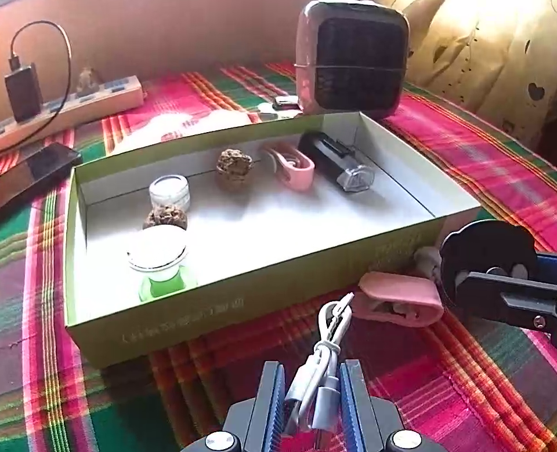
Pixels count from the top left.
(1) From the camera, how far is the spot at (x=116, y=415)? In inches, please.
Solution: about 5.2 in
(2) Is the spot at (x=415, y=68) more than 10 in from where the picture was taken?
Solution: yes
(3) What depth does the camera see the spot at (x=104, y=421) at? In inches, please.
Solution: about 5.1 in
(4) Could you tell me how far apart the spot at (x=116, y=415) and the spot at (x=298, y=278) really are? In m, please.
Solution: about 0.108 m
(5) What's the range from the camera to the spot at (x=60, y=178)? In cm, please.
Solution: about 28.0 cm
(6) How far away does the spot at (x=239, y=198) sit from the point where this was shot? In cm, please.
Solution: about 25.3 cm
